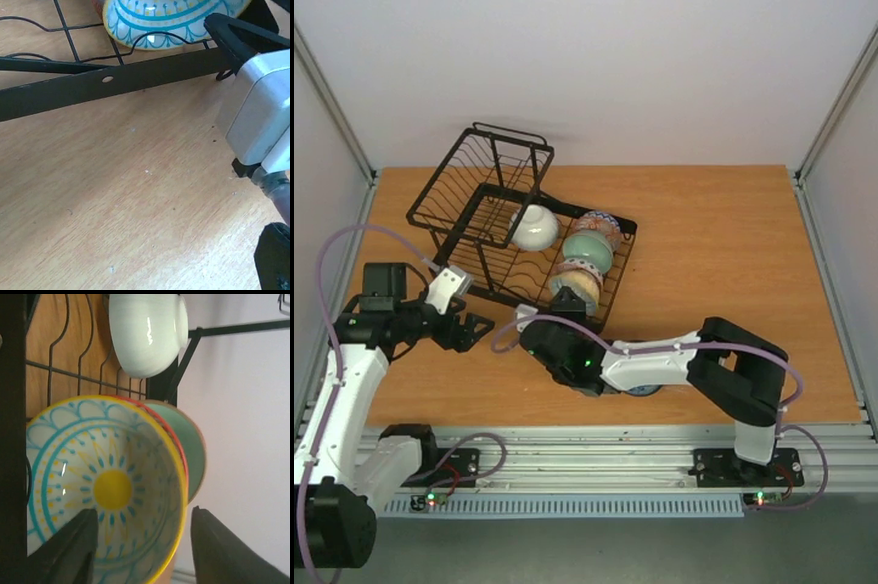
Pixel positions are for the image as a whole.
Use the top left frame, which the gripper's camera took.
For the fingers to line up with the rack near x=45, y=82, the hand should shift 4.9 cm left.
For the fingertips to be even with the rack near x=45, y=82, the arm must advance 12.9 cm.
